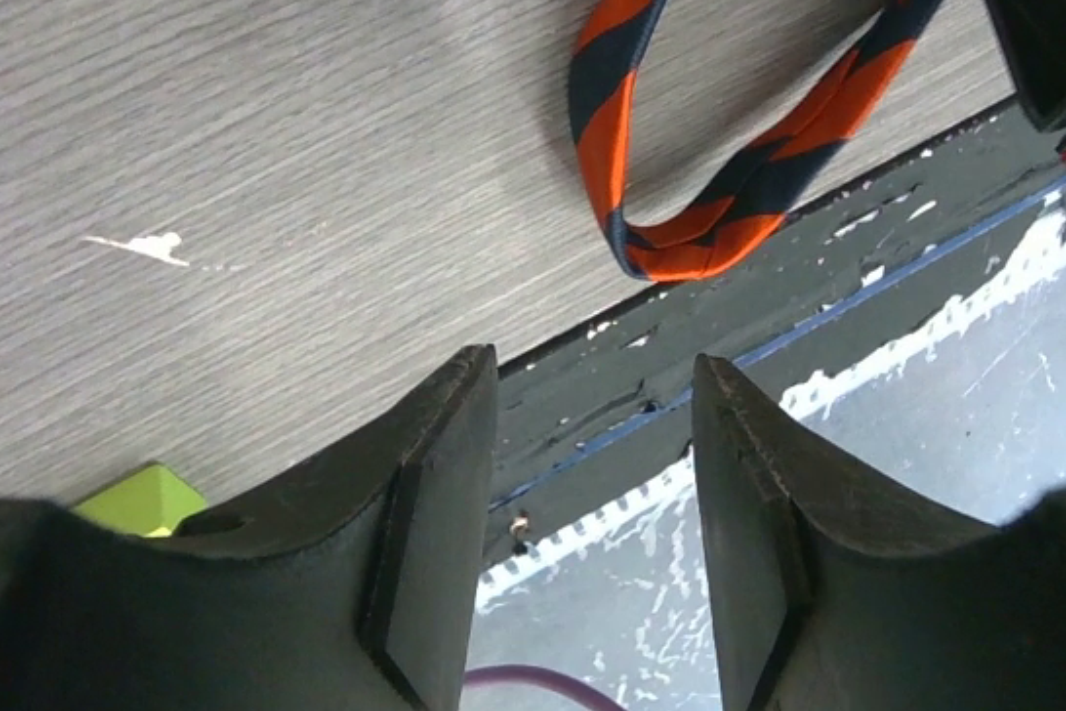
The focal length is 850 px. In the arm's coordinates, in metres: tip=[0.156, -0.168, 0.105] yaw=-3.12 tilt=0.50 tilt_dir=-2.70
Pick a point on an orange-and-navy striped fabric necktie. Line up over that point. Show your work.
Orange-and-navy striped fabric necktie: at (682, 249)
Spot straight below the gripper: (430, 120)
Offset right in the image: about 0.064 m
Offset up in the image: about -0.047 m
Image right, in the arm's axes = (cos(yaw), sin(yaw)) = (cos(-3.12), sin(-3.12)) = (-1.000, -0.022)
Image up, in the arm's axes = (-sin(yaw), cos(yaw)) = (0.022, -1.000)
Move = offset right * image right + offset up * image up = 0.064 * (-1.000, -0.022) + (-0.047) * (0.022, -1.000) = (-0.065, 0.046) m
New position = tip + move = (0.156, -0.168) + (-0.065, 0.046) = (0.091, -0.122) m
Distance to move = sqrt((-0.065)^2 + 0.046^2) = 0.080 m
Lined up before the move (within 0.02 m)? 0.080 >= 0.02, so no
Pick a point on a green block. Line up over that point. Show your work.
Green block: at (141, 506)
Spot straight below the gripper: (430, 120)
Offset right in the image: about -0.099 m
Offset up in the image: about -0.094 m
Image right, in the arm's axes = (cos(yaw), sin(yaw)) = (cos(-3.12), sin(-3.12)) = (-1.000, -0.022)
Image up, in the arm's axes = (-sin(yaw), cos(yaw)) = (0.022, -1.000)
Move = offset right * image right + offset up * image up = -0.099 * (-1.000, -0.022) + (-0.094) * (0.022, -1.000) = (0.097, 0.096) m
New position = tip + move = (0.156, -0.168) + (0.097, 0.096) = (0.253, -0.072) m
Distance to move = sqrt(0.097^2 + 0.096^2) = 0.136 m
Lined up before the move (within 0.02 m)? 0.136 >= 0.02, so no
